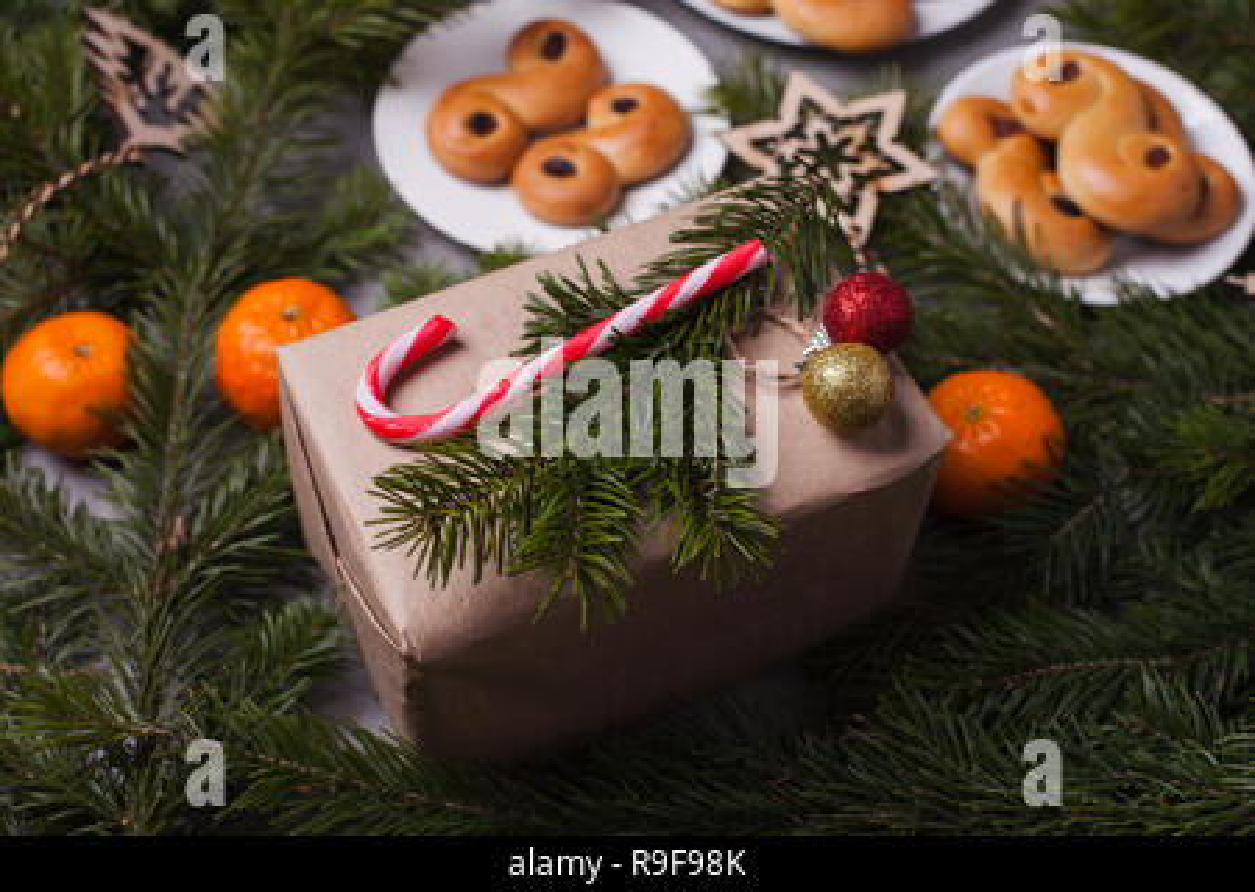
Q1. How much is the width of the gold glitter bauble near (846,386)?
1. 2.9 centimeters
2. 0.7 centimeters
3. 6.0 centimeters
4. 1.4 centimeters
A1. 1. 2.9 centimeters

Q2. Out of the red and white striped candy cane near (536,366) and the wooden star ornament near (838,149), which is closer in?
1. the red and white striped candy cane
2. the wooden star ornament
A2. 1. the red and white striped candy cane

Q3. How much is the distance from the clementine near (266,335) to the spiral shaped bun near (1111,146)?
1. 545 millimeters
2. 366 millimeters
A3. 2. 366 millimeters

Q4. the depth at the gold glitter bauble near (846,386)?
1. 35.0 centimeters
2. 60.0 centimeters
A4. 2. 60.0 centimeters

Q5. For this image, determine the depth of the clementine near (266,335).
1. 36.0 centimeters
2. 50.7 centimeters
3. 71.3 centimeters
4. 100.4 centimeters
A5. 3. 71.3 centimeters

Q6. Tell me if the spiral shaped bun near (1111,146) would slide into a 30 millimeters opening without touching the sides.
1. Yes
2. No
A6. 2. No

